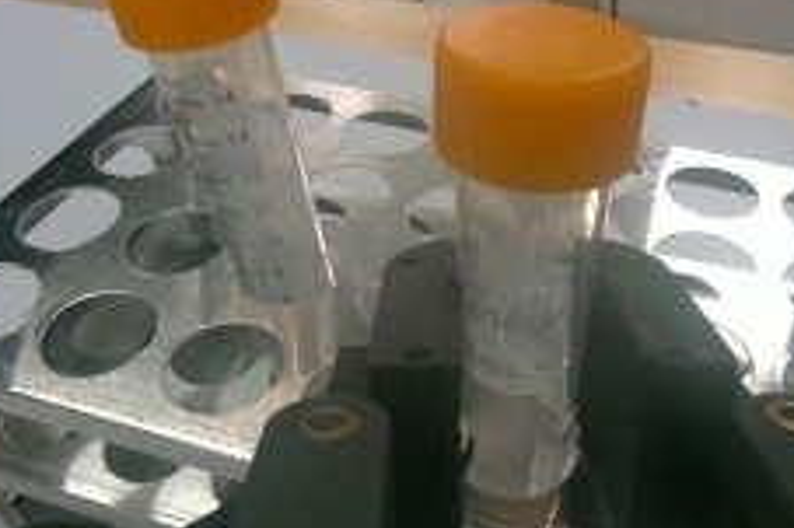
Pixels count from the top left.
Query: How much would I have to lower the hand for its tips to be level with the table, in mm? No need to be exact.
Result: 85 millimetres
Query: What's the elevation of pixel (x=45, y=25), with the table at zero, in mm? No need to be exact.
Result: 0 millimetres
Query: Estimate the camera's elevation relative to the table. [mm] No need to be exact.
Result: 168 millimetres
